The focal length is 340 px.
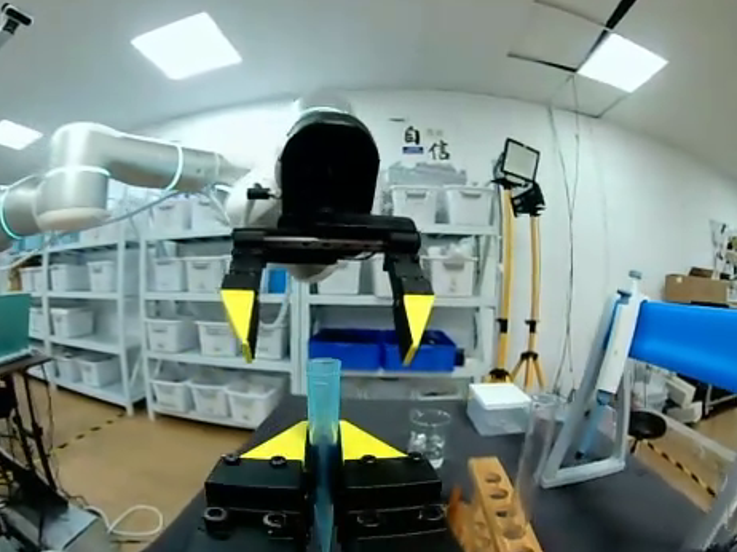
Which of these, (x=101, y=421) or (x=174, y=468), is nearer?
(x=174, y=468)

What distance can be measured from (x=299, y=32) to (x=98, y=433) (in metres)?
2.994

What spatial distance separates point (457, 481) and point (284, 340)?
178.2 cm

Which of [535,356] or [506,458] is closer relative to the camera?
[506,458]

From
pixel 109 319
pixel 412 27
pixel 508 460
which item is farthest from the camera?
pixel 109 319

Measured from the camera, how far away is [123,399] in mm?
1985

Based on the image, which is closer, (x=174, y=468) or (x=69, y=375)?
(x=174, y=468)

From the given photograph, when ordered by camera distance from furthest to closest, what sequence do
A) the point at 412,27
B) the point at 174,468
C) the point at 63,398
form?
1. the point at 63,398
2. the point at 412,27
3. the point at 174,468

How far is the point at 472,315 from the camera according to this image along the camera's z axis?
2.407 meters

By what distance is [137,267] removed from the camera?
2.326 metres

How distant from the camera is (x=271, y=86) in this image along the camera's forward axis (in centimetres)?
236.2

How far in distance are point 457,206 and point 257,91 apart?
186.9cm

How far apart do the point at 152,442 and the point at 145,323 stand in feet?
2.766

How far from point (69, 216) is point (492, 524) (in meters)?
0.669

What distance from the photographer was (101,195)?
0.417 metres

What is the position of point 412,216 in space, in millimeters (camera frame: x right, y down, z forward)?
(261, -352, 1955)

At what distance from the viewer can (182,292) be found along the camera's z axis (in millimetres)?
2002

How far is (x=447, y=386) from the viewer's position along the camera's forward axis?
7.302 feet

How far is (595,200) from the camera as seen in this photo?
238.3 centimetres

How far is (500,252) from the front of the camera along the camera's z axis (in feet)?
6.001

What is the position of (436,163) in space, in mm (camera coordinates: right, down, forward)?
(530, -858, 2449)

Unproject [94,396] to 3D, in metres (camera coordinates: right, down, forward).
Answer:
(-2.273, 0.981, 1.999)

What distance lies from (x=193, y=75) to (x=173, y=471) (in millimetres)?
2715
